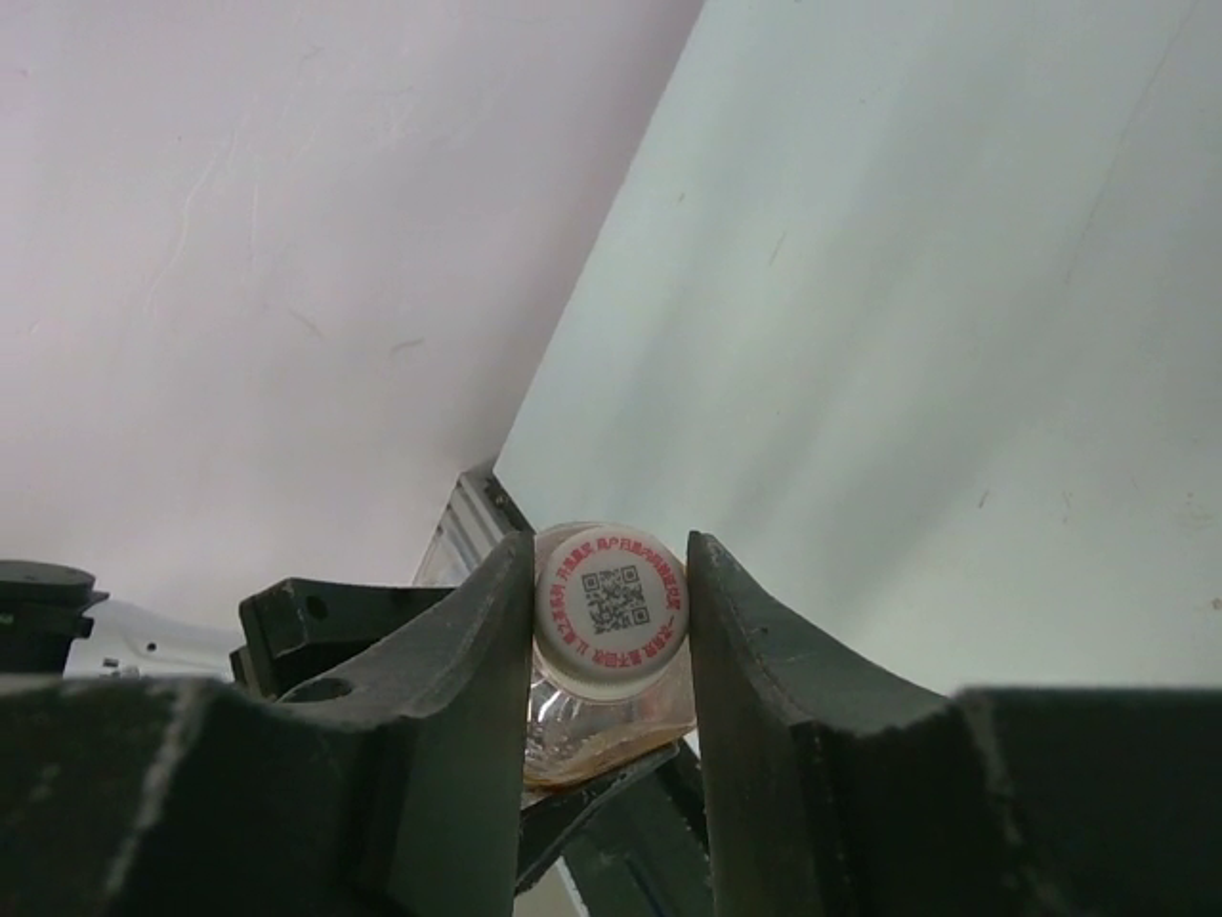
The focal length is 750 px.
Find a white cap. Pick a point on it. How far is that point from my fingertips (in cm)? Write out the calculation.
Where the fingertips would meet: pixel (613, 548), depth ≈ 14.9 cm
White cap: pixel (613, 587), depth ≈ 13.0 cm
Ahead = object depth - fingertip depth = 13.0 - 14.9 = -1.9 cm
Right of the fingertips ≈ 0.0 cm
Down from the fingertips ≈ 0.5 cm
Distance = sqrt(ahead^2 + right^2 + down^2) = sqrt((-1.9)^2 + 0.0^2 + 0.5^2) = 2.0 cm
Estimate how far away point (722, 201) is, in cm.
59.2
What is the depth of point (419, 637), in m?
0.093
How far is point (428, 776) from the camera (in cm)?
6.6
